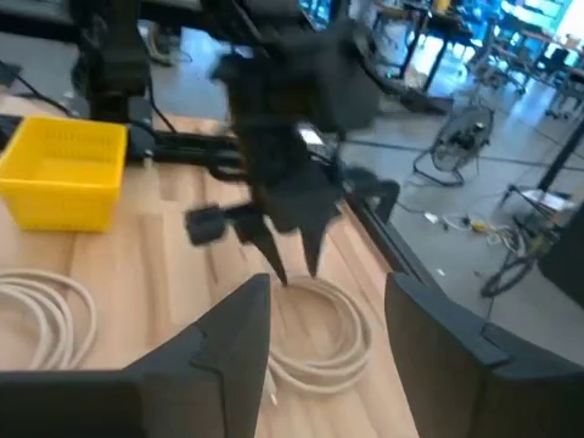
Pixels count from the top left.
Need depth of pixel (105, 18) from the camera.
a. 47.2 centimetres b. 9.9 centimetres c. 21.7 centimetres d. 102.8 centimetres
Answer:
a. 47.2 centimetres
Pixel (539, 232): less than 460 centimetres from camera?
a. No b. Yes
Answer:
b. Yes
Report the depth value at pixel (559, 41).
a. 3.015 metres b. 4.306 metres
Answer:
b. 4.306 metres
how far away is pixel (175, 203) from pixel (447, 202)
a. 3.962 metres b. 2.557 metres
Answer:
b. 2.557 metres
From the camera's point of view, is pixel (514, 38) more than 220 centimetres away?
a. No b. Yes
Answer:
b. Yes
